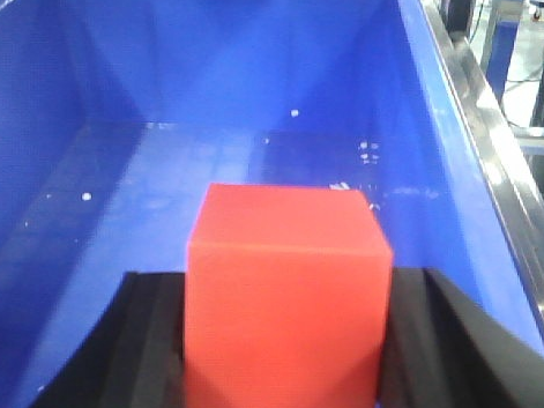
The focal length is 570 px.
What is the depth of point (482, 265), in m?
0.23
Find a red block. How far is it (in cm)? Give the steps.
Location: (287, 302)
Edge pixels: (183, 300), (389, 310)
Span in the image = sqrt((389 - 183)**2 + (310 - 300)**2) = 206 px
Physical span ~ 3.6 cm
Distance from the camera = focal length * physical span / span in the image = 570 * 3.6 / 206 = 10.0 cm
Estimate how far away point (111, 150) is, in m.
0.58
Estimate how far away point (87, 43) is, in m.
0.58
